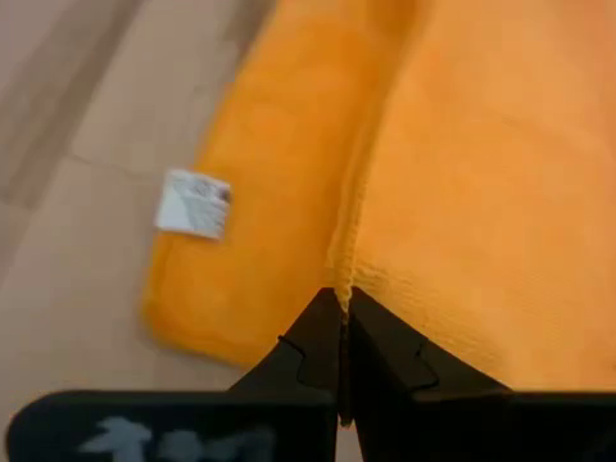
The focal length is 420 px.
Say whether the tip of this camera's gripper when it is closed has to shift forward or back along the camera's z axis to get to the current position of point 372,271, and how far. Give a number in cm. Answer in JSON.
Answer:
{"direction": "forward", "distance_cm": 3.2}

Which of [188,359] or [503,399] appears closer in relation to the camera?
[503,399]

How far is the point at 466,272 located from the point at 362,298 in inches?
2.95

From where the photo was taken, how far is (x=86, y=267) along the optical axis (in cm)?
11.9

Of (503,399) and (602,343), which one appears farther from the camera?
(602,343)

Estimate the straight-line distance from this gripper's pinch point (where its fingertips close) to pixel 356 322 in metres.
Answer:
0.025

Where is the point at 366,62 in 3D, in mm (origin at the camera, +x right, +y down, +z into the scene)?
(26, -75, 186)

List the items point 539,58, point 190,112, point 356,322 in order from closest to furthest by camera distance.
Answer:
point 356,322 → point 190,112 → point 539,58

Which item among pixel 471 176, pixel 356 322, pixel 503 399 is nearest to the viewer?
pixel 503 399

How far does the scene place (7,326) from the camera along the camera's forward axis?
4.22 inches

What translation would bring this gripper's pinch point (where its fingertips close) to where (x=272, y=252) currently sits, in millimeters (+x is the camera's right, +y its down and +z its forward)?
(-20, -12, 29)

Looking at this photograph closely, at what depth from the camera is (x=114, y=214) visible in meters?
0.129

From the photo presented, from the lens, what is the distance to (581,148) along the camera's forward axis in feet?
0.663

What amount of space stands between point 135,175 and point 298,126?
2.49 inches

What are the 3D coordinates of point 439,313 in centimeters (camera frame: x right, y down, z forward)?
(4.5, 2.9, 14.4)

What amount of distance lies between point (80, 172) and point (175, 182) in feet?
0.097

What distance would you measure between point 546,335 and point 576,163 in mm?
90

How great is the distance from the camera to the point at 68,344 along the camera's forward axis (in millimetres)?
110

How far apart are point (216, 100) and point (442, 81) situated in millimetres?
102

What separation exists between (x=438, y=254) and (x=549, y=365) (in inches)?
2.22

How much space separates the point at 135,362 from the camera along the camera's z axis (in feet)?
0.372

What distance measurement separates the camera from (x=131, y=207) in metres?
0.131

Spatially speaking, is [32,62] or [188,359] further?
[32,62]

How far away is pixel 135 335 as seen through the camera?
116 millimetres

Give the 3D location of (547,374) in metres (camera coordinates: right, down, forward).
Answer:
(0.086, 0.051, 0.150)

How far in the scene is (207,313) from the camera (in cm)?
12.4

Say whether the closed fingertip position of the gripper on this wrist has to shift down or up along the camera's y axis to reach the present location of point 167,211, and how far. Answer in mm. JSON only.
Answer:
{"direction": "up", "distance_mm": 25}
